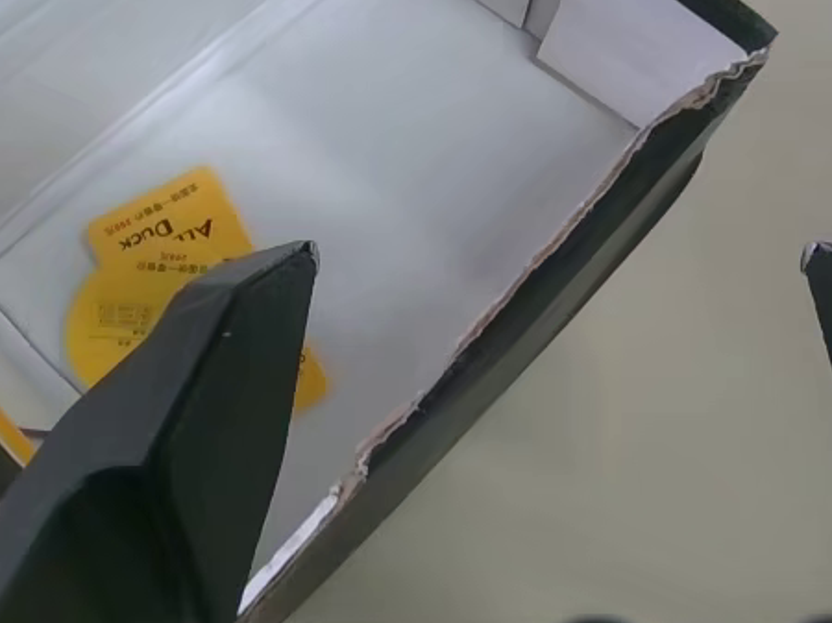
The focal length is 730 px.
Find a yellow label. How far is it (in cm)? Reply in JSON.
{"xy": [176, 230], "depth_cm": 18.6}
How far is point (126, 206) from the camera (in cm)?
18.7
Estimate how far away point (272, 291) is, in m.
0.086
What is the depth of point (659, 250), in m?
0.191
